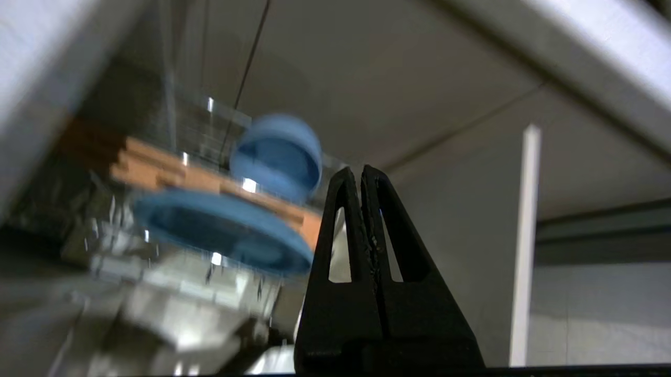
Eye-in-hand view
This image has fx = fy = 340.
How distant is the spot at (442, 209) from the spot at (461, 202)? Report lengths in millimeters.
27
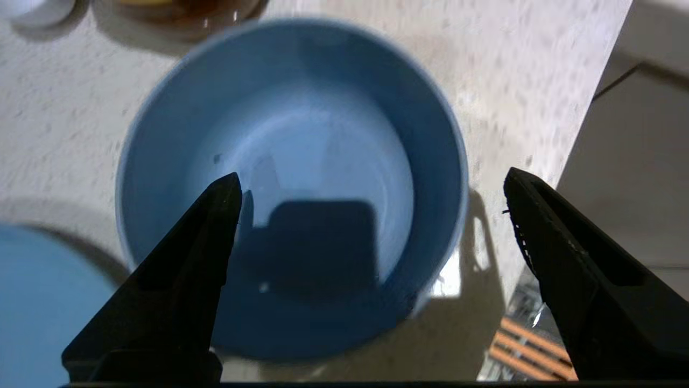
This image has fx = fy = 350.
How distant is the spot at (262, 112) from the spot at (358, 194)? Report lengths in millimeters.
61
